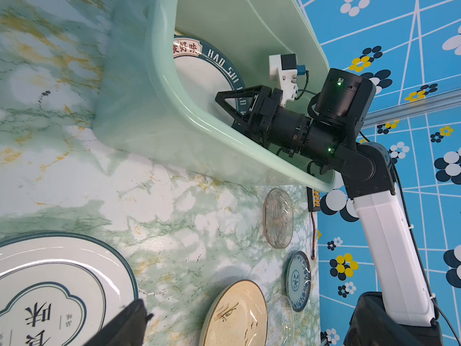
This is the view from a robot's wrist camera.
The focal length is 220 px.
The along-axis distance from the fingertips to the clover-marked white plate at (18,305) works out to 7.9 cm.
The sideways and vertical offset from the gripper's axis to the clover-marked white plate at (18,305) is 21.6 cm left and 10.1 cm down.
